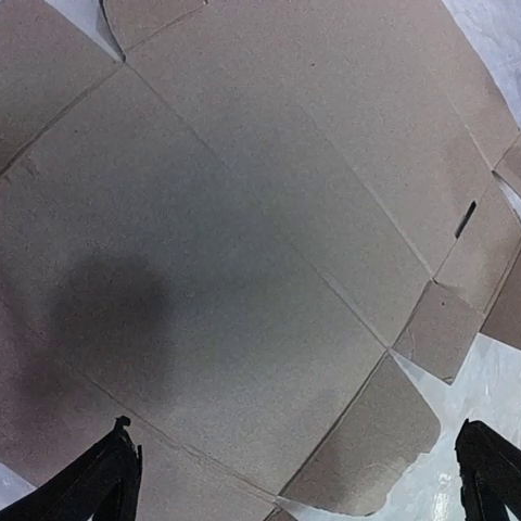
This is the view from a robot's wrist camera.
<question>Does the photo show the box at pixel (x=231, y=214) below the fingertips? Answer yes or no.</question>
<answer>No.</answer>
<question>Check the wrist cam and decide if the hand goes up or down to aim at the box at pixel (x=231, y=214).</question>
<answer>up</answer>
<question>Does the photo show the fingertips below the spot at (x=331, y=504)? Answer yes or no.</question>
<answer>No.</answer>
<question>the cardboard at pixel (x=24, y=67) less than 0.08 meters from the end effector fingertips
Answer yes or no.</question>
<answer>No.</answer>
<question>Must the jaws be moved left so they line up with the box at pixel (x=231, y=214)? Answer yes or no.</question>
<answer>Yes.</answer>
